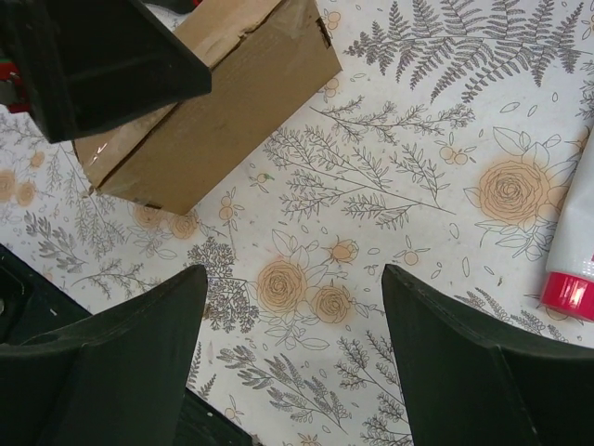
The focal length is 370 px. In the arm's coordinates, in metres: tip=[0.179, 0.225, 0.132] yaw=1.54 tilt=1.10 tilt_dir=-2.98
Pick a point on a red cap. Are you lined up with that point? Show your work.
Red cap: pixel (568, 295)
Spot straight below the gripper: (354, 285)
Offset right in the image ~ 0.120 m
Offset up in the image ~ -0.007 m
Image right, in the arm's axes = (cos(yaw), sin(yaw)) = (cos(1.54), sin(1.54)) = (0.031, 1.000)
Image up, in the arm's axes = (-sin(yaw), cos(yaw)) = (-1.000, 0.031)
Move = offset right * image right + offset up * image up = 0.120 * (0.031, 1.000) + (-0.007) * (-1.000, 0.031) = (0.011, 0.120) m
New position = tip + move = (0.179, 0.225) + (0.011, 0.120) = (0.190, 0.345) m
Distance to move = sqrt(0.011**2 + 0.120**2) = 0.121 m
Lined up (within 0.02 m)? 0.121 >= 0.02, so no
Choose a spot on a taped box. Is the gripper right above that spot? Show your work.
Taped box: pixel (266, 50)
Spot straight below the gripper: (354, 285)
Offset right in the image ~ -0.035 m
Offset up in the image ~ 0.141 m
Image right, in the arm's axes = (cos(yaw), sin(yaw)) = (cos(1.54), sin(1.54)) = (0.031, 1.000)
Image up, in the arm's axes = (-sin(yaw), cos(yaw)) = (-1.000, 0.031)
Move = offset right * image right + offset up * image up = -0.035 * (0.031, 1.000) + 0.141 * (-1.000, 0.031) = (-0.142, -0.031) m
New position = tip + move = (0.179, 0.225) + (-0.142, -0.031) = (0.037, 0.194) m
Distance to move = sqrt((-0.142)**2 + (-0.031)**2) = 0.145 m
Lined up (within 0.02 m)? 0.145 >= 0.02, so no
